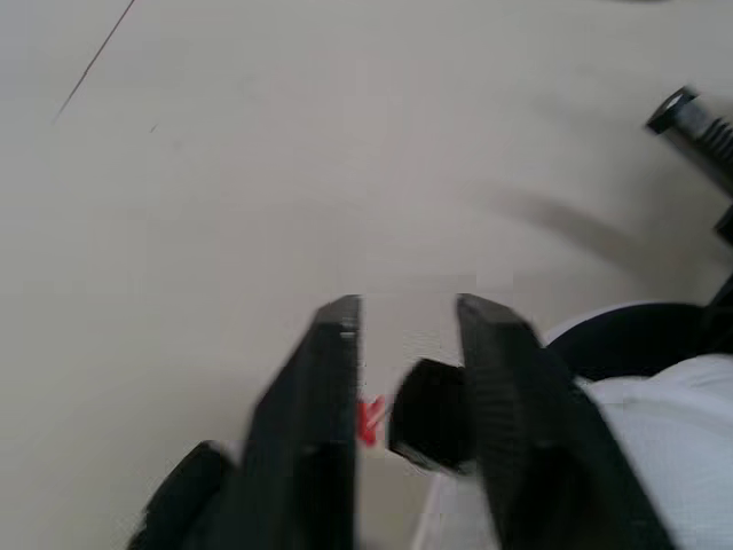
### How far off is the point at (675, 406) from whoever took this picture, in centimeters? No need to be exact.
About 8 cm from the camera.

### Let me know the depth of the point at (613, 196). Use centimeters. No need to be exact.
Looks like 17 cm.

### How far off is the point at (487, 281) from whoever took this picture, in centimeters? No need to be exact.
Estimated at 15 cm.

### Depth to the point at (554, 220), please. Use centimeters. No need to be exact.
About 17 cm from the camera.

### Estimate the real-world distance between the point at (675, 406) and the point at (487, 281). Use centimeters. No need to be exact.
Approximately 7 cm.

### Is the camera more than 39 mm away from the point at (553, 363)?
Yep

